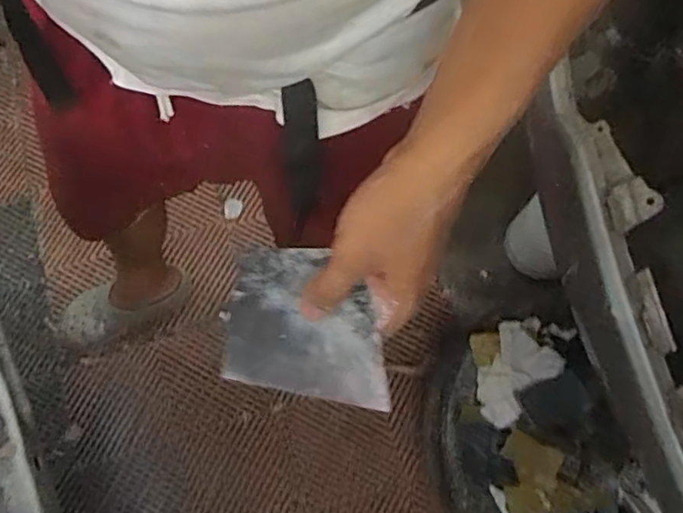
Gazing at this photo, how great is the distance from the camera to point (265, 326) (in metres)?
0.434

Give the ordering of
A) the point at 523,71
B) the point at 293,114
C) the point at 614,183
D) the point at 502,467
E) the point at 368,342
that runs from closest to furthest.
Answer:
the point at 523,71
the point at 368,342
the point at 293,114
the point at 614,183
the point at 502,467

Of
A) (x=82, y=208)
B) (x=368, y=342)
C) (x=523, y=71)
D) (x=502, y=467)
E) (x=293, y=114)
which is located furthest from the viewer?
(x=502, y=467)

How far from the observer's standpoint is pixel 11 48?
1.438 m

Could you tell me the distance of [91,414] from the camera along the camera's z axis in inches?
46.09

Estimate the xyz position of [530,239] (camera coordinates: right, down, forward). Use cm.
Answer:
(34.6, -3.0, 116.3)

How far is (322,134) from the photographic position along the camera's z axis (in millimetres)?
451

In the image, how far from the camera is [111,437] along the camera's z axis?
116.1 centimetres

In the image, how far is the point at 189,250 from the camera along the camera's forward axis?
1284 mm

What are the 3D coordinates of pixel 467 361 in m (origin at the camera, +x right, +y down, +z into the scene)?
(0.214, 0.180, 1.063)

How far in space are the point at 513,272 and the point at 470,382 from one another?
0.242 meters

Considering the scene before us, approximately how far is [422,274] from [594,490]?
2.668 ft

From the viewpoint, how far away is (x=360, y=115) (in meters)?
0.451

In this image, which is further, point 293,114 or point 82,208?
point 82,208

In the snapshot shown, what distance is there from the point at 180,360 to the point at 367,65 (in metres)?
0.939

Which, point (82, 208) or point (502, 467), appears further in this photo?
point (502, 467)

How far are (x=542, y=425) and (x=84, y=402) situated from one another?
85.1cm

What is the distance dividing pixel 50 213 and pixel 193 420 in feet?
1.877

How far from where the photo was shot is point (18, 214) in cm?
131.1

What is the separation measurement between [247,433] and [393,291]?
91.6cm

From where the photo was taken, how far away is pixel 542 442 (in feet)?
3.249

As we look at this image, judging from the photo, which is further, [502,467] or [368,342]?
[502,467]

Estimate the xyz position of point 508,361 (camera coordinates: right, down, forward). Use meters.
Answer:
(0.283, 0.180, 1.062)
